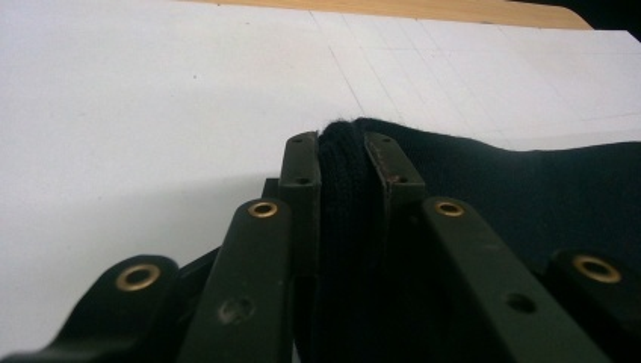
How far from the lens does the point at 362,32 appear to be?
29.6cm

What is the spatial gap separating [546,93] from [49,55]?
415mm

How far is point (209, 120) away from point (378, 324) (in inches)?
5.95

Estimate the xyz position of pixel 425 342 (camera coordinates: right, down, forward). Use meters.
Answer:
(0.023, 0.036, 0.073)

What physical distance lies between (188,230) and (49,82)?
117 millimetres

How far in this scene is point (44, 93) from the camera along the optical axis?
173 millimetres

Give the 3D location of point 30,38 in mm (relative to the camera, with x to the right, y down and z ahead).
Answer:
(-168, -83, 189)

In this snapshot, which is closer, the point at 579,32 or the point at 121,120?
the point at 121,120

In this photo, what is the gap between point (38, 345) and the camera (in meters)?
0.119

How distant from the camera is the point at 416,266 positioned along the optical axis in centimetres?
7.8

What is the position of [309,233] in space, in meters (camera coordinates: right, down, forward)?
(-0.003, 0.013, 0.084)

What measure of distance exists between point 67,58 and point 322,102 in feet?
0.509

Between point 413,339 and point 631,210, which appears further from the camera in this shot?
point 631,210

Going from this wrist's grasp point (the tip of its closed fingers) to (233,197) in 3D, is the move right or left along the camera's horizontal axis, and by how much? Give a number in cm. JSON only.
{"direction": "left", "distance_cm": 5.0}

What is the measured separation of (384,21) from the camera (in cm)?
31.8

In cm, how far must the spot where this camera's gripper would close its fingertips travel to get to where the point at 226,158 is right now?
9.6

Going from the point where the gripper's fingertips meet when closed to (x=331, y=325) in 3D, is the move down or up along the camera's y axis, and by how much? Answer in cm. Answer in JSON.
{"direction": "down", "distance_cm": 4.7}

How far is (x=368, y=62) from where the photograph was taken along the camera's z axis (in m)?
0.272

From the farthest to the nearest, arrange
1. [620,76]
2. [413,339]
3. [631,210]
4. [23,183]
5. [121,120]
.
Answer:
1. [620,76]
2. [631,210]
3. [121,120]
4. [23,183]
5. [413,339]

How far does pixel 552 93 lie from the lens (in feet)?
1.109

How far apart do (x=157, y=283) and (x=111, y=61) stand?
191 mm

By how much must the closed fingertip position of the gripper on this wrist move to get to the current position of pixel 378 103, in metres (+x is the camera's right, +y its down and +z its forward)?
(0.039, -0.054, 0.140)

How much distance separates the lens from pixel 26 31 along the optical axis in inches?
7.52

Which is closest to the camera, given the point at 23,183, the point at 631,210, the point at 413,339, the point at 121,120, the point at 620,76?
the point at 413,339

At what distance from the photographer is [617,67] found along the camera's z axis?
1.401 feet

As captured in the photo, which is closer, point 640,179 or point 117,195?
point 117,195
